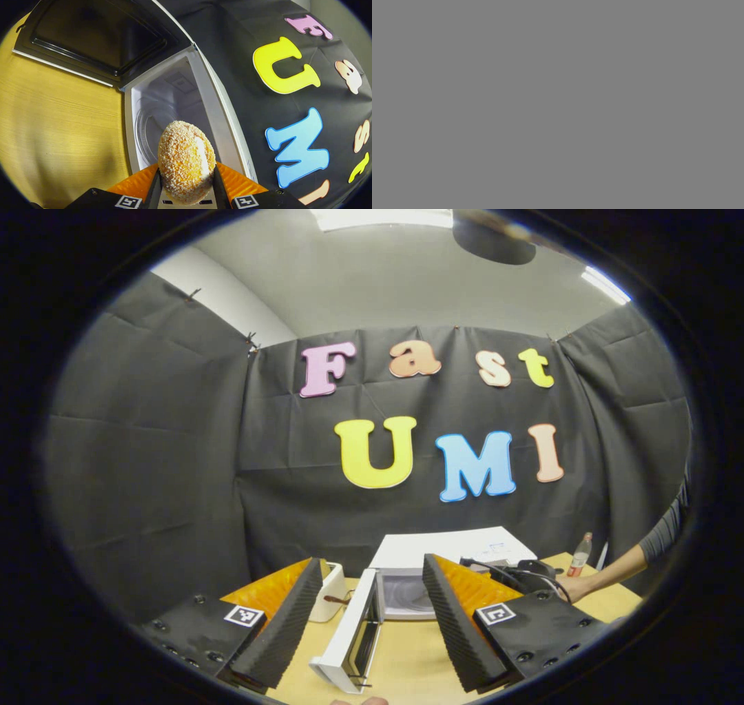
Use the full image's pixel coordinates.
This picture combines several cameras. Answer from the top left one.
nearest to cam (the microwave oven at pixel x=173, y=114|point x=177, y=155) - point x=177, y=155
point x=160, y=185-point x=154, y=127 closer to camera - point x=160, y=185
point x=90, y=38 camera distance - 16.6 cm
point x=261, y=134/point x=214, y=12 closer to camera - point x=261, y=134
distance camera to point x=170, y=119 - 37.4 cm
